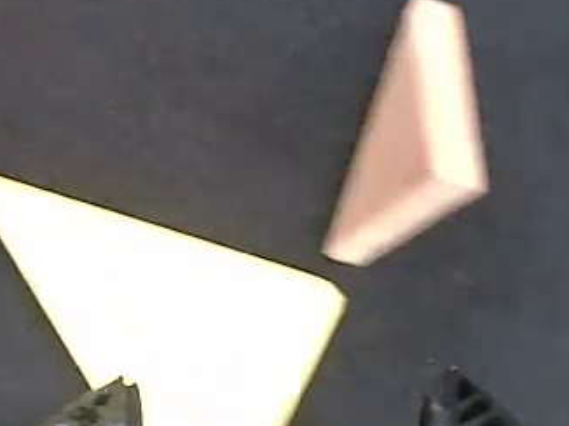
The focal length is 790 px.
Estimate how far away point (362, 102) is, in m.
0.14
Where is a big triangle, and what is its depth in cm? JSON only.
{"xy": [219, 330], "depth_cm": 15.2}
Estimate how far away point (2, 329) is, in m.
0.14
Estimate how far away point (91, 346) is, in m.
0.15
